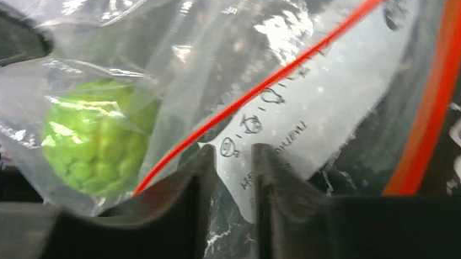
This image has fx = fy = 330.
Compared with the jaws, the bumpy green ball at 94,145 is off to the left.
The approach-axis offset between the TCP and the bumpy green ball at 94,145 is 0.021 metres.
